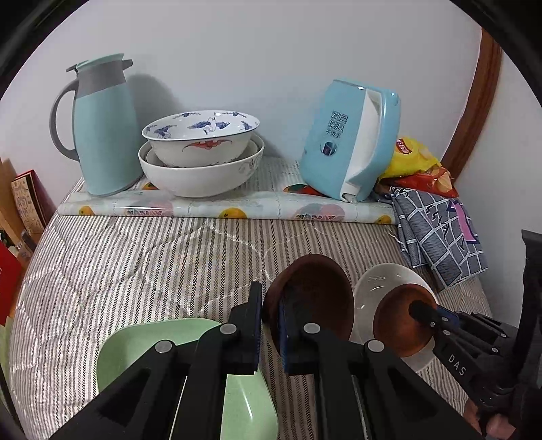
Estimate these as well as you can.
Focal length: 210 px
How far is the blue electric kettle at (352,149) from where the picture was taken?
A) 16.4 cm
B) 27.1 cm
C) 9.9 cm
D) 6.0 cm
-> B
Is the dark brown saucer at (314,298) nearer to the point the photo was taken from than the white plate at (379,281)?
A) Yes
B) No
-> A
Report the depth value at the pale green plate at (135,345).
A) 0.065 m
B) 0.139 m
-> B
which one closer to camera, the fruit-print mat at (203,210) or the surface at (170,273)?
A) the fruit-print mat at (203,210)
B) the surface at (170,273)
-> B
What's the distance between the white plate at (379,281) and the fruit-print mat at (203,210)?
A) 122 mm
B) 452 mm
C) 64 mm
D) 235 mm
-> D
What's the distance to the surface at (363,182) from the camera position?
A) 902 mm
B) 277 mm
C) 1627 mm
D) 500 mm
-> B
